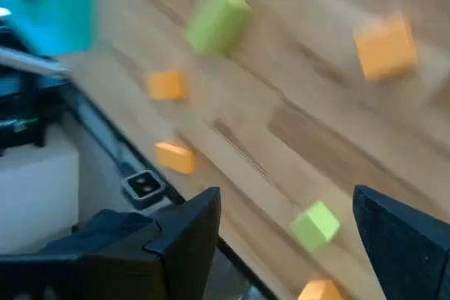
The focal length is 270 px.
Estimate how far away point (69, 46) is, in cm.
40.3
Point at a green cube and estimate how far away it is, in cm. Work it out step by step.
Position in the image: (315, 223)
Opposite edges: (299, 242), (331, 212)
Size in the image = sqrt((331 - 299)^2 + (242 - 212)^2) = 44 px
Real size ≈ 4.4 cm
Depth = focal length * real size / size in the image = 270 * 4.4 / 44 = 27.0 cm
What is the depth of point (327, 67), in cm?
22.6
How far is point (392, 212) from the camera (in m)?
0.080
